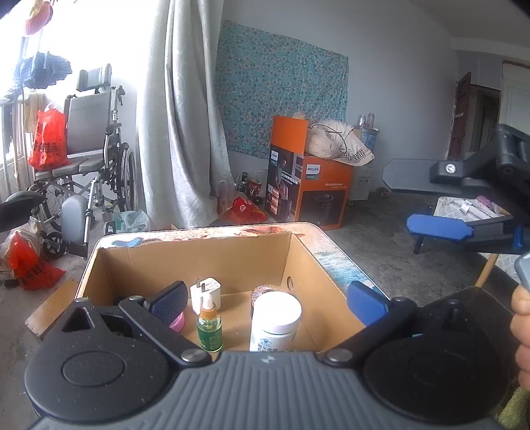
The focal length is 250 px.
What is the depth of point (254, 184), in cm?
211.6
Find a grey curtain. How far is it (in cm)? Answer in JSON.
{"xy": [179, 132], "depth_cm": 118.2}
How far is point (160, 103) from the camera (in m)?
1.07
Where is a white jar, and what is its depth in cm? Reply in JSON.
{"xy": [277, 321], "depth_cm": 24.4}
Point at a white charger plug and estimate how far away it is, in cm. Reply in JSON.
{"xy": [215, 287], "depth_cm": 36.7}
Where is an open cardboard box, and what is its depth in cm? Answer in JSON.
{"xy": [232, 265], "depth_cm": 40.4}
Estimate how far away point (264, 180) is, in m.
2.19
